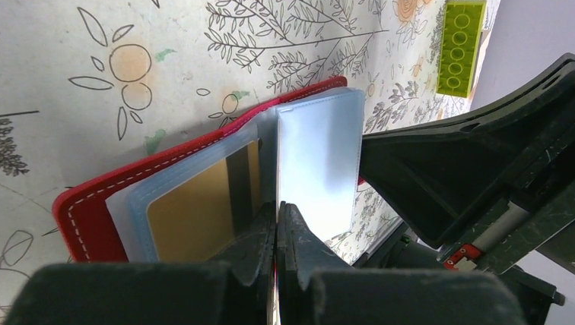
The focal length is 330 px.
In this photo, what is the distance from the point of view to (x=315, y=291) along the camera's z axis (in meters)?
0.03

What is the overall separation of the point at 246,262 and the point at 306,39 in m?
0.12

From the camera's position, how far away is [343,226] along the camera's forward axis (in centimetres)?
21.6

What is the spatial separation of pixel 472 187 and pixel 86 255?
0.17m

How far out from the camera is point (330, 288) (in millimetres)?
31

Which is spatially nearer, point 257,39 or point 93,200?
point 93,200

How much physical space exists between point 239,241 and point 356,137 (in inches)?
4.51

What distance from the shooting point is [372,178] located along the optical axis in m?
0.20

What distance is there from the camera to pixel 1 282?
86 millimetres

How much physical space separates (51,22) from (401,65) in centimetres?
23.9

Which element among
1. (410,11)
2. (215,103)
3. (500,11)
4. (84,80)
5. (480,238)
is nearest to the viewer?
(84,80)

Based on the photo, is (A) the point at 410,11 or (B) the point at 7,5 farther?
(A) the point at 410,11

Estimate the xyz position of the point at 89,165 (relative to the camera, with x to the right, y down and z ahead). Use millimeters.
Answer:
(-59, 1, 95)

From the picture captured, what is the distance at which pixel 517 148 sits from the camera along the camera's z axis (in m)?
0.14

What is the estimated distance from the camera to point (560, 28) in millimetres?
480

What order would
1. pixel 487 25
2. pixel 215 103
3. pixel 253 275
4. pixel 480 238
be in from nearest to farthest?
pixel 253 275 < pixel 215 103 < pixel 480 238 < pixel 487 25

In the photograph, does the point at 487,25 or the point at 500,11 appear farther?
the point at 500,11

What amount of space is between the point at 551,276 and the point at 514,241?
58.0cm

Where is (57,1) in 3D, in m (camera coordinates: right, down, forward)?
(-0.056, -0.039, 0.079)

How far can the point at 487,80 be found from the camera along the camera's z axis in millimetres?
553

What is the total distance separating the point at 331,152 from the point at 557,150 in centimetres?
9.7

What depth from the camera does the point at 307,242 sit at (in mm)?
93

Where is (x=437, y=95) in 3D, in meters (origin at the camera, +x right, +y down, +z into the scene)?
(0.171, -0.077, 0.374)
